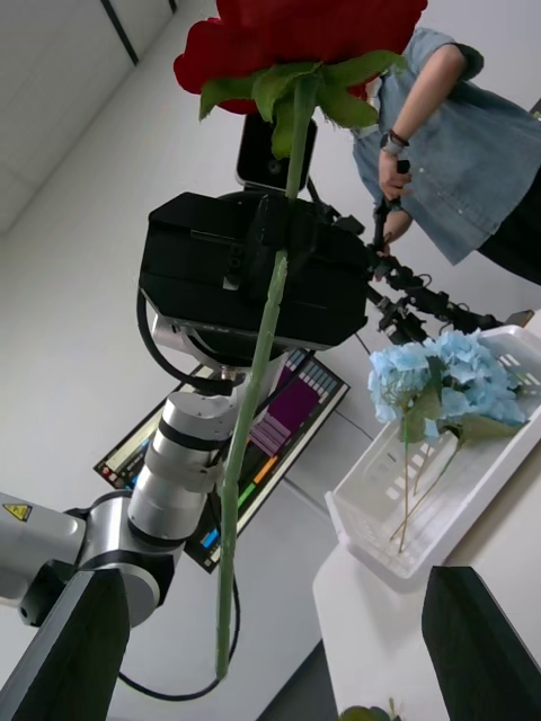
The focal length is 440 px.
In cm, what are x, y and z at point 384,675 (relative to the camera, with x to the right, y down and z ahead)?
(14.2, 37.1, 51.8)

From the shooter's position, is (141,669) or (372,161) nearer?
(372,161)

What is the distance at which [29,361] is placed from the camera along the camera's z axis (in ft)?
8.002

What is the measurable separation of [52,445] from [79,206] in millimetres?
1354

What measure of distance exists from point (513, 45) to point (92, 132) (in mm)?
2225

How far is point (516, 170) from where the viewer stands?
123.5cm

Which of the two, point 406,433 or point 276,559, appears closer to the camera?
point 406,433

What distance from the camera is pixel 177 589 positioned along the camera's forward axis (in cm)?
239.0

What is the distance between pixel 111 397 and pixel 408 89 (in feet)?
6.506

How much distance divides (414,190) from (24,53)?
1.965m

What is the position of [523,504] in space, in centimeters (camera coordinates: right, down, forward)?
(30.2, 16.6, 51.3)

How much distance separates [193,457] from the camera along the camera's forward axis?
0.405 meters

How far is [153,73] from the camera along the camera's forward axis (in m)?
2.559

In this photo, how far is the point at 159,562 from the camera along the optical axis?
0.417 metres

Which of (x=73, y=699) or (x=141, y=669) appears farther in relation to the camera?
(x=141, y=669)

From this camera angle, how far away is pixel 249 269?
20.4cm

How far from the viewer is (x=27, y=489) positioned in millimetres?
2377

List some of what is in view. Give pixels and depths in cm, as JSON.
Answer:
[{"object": "stem", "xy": [255, 383], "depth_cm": 15.3}]
